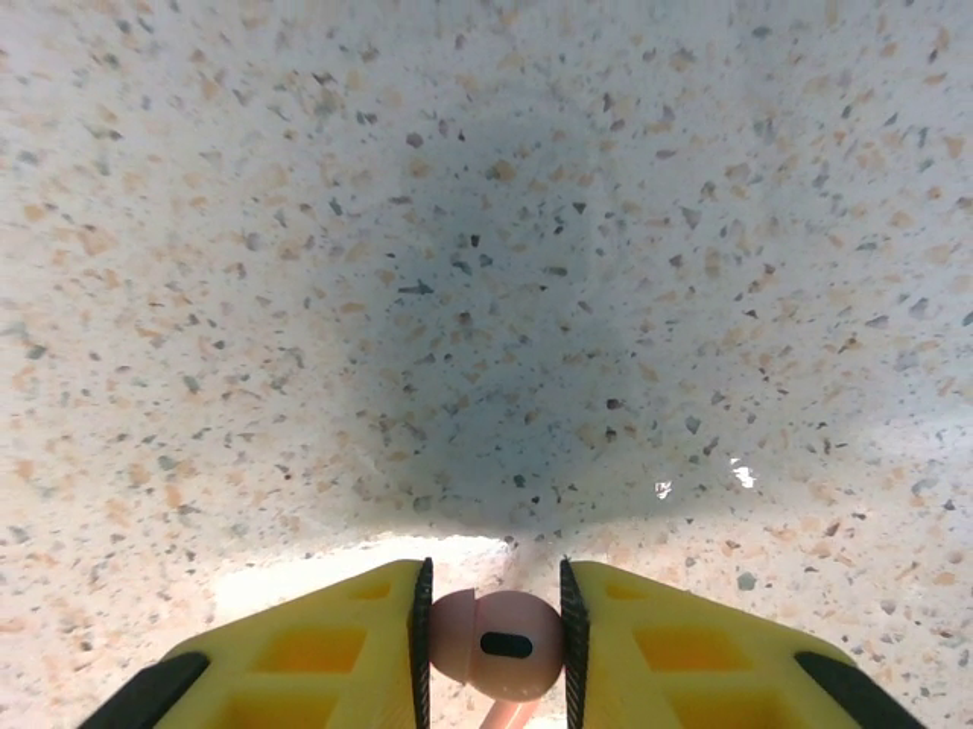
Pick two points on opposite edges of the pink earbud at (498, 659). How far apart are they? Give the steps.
Real size ~ 1.9 cm
Edge pixels: (431, 659), (561, 659)
Apparent size = 561 - 431 = 130 px
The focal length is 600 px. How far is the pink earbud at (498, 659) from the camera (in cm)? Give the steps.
Distance = focal length * real size / apparent size = 600 * 1.9 / 130 = 8.8 cm
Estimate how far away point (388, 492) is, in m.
0.10
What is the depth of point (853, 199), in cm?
9.1
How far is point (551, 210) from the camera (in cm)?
9.2
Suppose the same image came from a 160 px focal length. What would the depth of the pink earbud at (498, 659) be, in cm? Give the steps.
Distance = focal length * real size / apparent size = 160 * 1.9 / 130 = 2.3 cm
